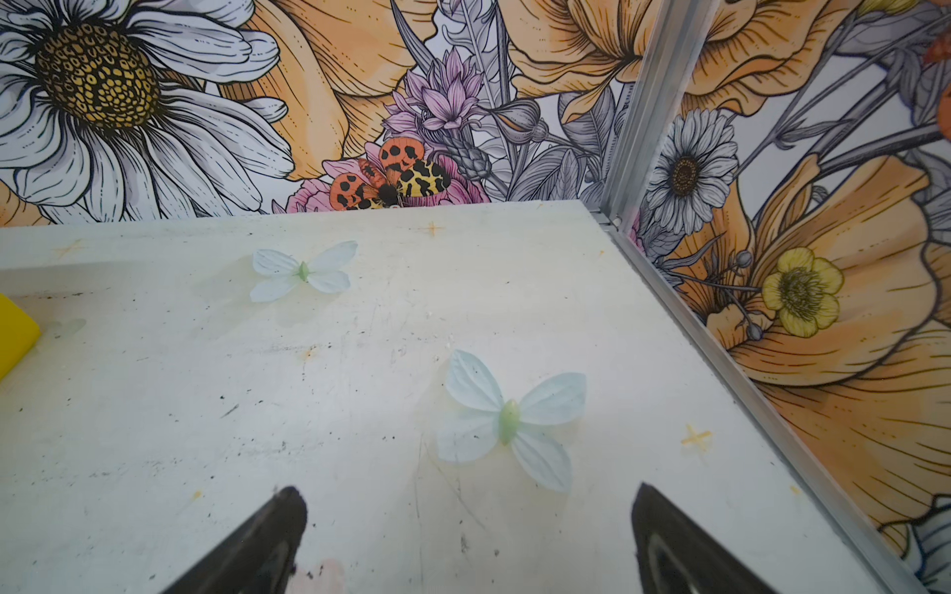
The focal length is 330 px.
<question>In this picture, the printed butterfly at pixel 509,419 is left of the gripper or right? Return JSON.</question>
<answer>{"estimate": "right"}</answer>
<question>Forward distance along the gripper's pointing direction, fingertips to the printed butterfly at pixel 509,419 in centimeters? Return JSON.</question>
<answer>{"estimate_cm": 11.0}</answer>
